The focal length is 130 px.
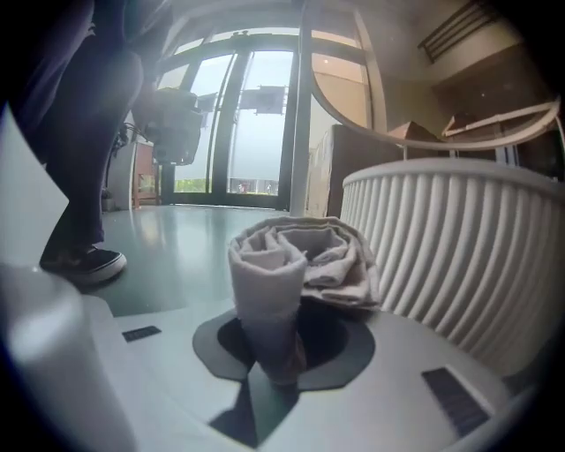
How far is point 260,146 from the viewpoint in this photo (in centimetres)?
140.1

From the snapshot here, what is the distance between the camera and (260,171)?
4.803ft

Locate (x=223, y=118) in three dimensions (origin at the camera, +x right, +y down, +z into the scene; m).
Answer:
(-0.739, -1.331, 1.310)

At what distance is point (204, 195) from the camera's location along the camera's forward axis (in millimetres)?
1525

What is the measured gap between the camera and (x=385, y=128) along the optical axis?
1045 mm

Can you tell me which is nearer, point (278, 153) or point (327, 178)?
point (327, 178)

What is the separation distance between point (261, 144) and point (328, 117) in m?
0.894

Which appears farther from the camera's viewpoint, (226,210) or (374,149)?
(226,210)

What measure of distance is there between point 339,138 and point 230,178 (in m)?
1.356

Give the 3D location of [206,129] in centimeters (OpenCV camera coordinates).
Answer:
(-99.4, -124.6, 135.4)

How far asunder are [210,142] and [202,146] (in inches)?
5.17

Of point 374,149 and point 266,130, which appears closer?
point 374,149

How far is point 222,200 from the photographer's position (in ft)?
5.010

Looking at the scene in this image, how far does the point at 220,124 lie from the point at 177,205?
3.794 feet

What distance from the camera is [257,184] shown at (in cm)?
149.6

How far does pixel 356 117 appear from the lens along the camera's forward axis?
4.325 ft

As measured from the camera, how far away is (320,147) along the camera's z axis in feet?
1.978

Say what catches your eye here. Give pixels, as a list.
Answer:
- cloth (269, 296)
